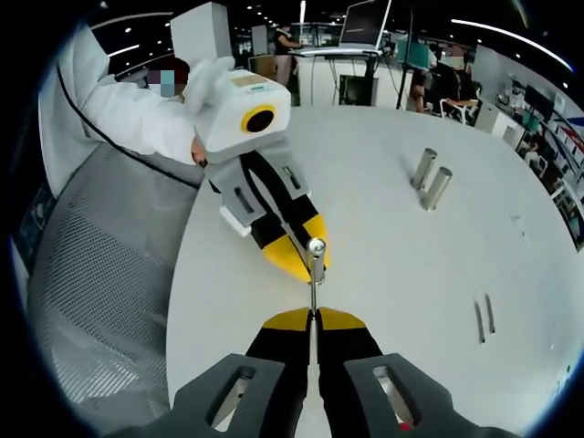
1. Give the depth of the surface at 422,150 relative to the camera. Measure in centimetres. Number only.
32.9
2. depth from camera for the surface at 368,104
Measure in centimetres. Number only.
74.3
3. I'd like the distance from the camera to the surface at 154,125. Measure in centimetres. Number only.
14.0
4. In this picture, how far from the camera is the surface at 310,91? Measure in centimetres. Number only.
177.9
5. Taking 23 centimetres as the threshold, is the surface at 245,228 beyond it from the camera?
No
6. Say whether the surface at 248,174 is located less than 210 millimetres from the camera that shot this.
Yes
